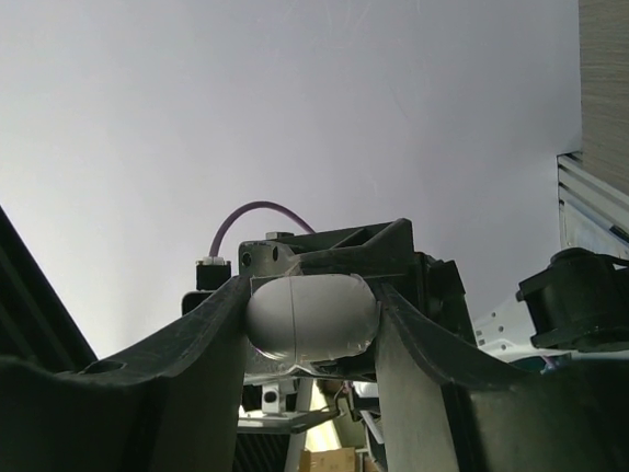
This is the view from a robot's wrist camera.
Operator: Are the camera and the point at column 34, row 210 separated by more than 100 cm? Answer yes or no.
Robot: no
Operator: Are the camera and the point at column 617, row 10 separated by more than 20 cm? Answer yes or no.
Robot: yes
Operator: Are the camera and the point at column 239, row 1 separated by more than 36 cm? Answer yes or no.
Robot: yes
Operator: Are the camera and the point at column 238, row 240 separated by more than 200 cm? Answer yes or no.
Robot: no
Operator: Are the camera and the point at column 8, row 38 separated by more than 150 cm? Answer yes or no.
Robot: no
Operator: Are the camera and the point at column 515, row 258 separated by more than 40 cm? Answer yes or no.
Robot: yes
